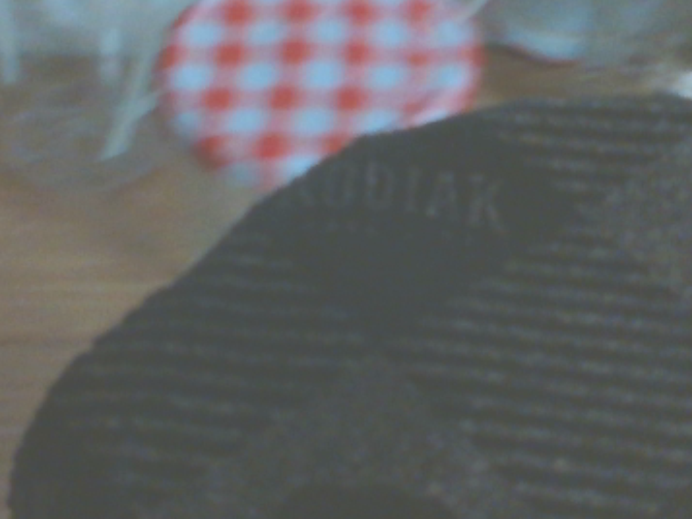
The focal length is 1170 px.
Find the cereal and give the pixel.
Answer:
[504,417]

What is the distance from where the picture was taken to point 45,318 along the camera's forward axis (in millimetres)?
327

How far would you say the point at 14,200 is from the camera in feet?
1.16

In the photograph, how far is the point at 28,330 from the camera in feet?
1.06

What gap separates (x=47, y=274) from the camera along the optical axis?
0.34 m

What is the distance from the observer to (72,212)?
0.35m
